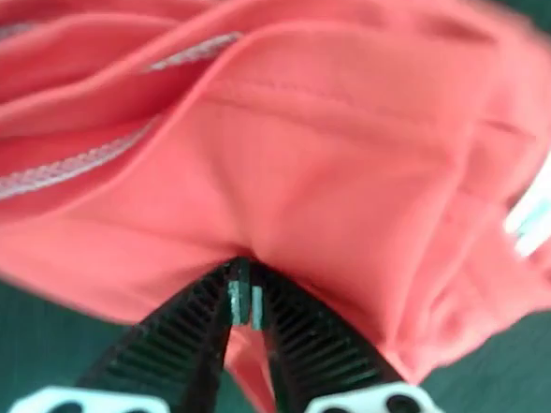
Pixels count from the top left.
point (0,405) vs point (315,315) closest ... point (315,315)
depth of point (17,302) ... 0.134 metres
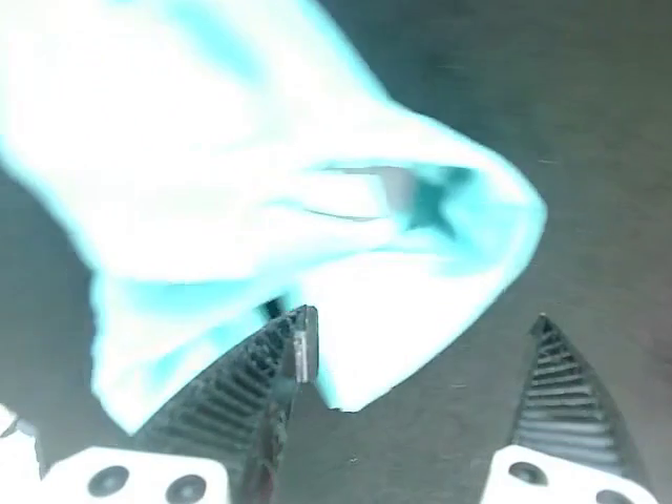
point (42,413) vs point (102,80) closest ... point (102,80)
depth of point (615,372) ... 0.229 metres
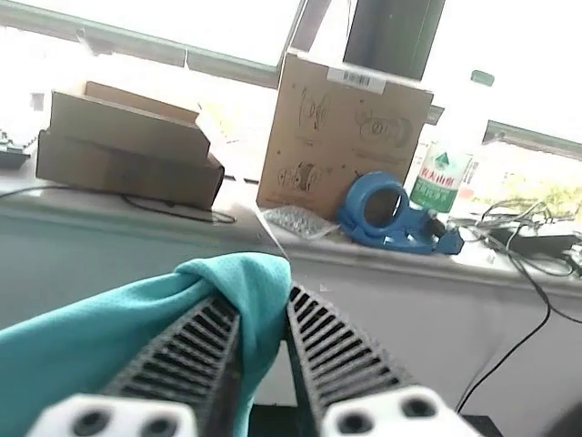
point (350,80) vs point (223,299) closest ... point (223,299)
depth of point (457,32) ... 0.690 metres
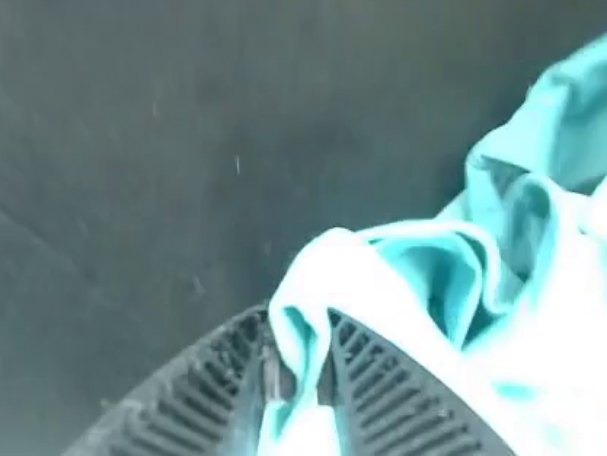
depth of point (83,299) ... 0.228 metres
